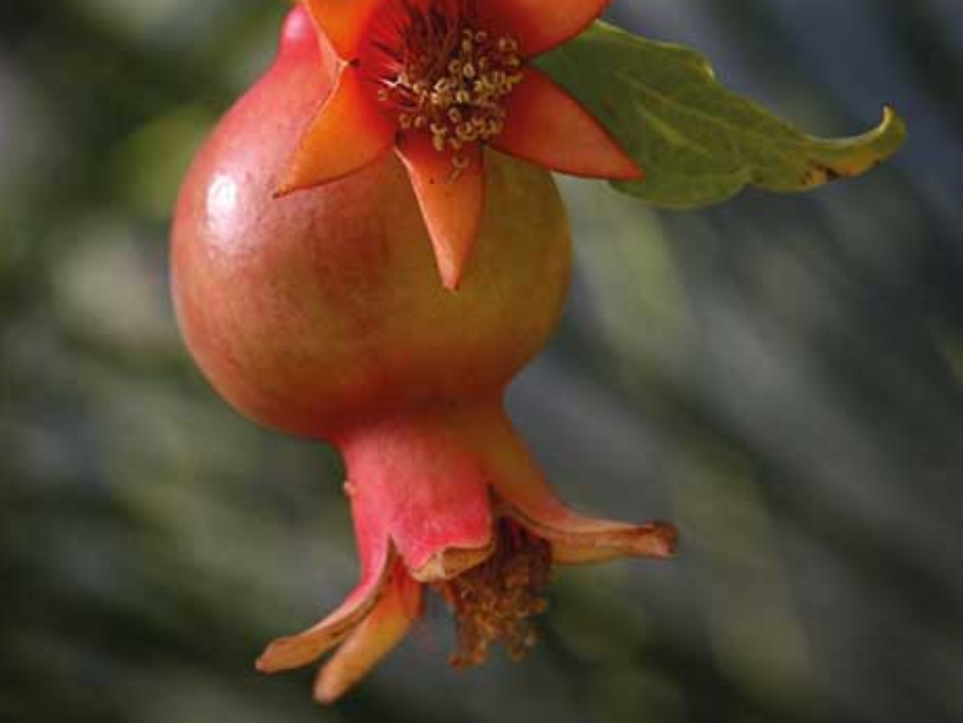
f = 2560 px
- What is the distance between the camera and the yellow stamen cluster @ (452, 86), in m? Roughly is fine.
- 0.28m
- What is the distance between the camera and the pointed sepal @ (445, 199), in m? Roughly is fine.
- 0.27m
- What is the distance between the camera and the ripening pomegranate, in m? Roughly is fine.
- 0.28m
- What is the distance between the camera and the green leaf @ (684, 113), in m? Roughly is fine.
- 0.29m
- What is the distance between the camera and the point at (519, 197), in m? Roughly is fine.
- 0.28m
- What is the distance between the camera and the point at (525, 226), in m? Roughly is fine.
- 0.28m
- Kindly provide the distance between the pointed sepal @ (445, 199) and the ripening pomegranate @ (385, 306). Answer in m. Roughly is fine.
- 0.02m
